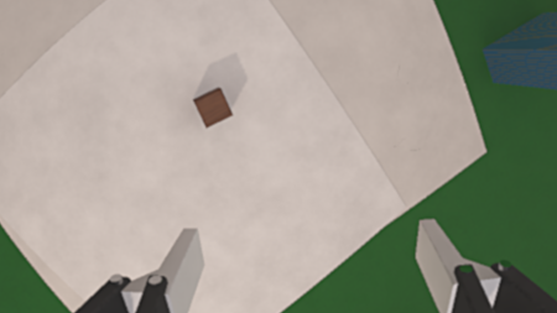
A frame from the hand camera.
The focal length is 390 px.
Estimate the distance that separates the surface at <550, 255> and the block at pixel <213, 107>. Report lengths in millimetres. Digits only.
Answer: 2543
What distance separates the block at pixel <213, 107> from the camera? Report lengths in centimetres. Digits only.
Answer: 42.9
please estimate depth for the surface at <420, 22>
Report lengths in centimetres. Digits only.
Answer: 50.6
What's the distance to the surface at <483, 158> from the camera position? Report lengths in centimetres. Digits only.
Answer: 172.9
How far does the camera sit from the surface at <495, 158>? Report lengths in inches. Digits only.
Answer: 69.0
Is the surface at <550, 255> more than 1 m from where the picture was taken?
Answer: Yes.
